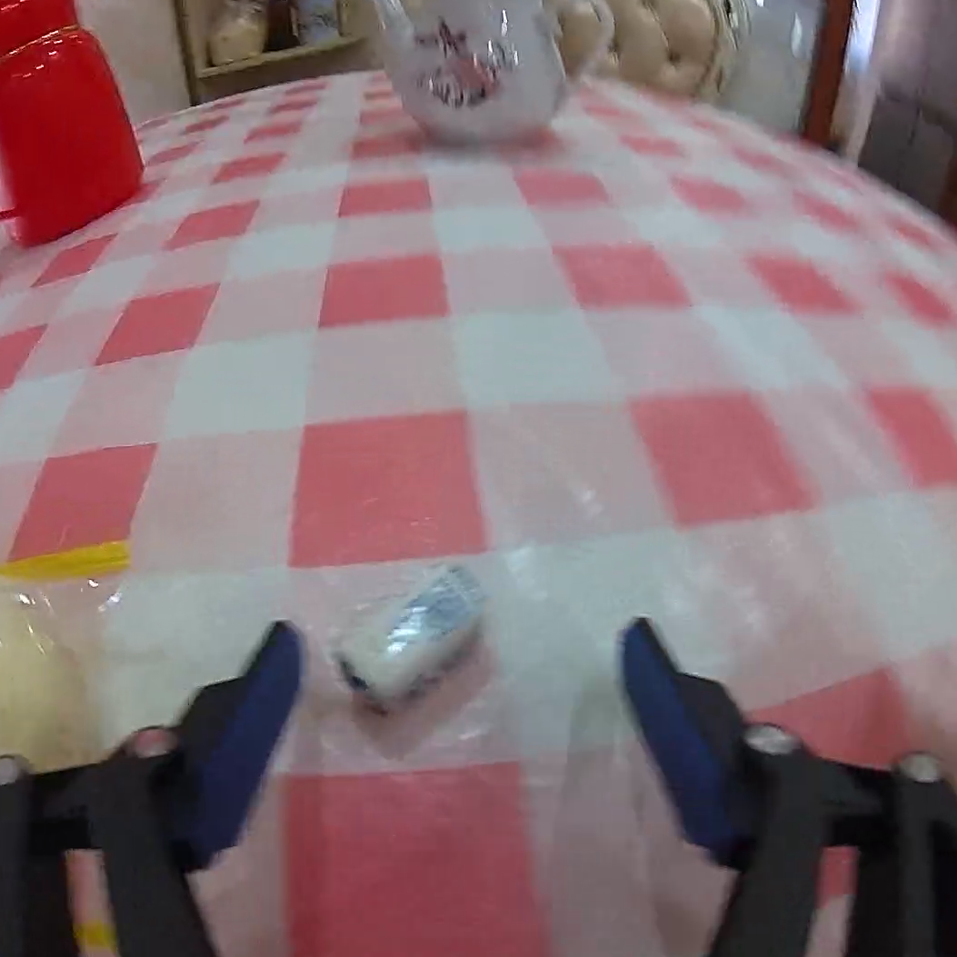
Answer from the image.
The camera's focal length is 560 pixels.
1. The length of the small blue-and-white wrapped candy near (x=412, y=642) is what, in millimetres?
Roughly 36 millimetres
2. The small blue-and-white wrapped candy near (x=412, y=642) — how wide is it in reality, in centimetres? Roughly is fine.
Roughly 2 centimetres
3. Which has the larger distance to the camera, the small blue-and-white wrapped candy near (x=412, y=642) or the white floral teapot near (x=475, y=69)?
The white floral teapot
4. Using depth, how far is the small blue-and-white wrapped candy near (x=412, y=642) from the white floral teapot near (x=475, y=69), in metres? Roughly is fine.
Roughly 0.37 metres
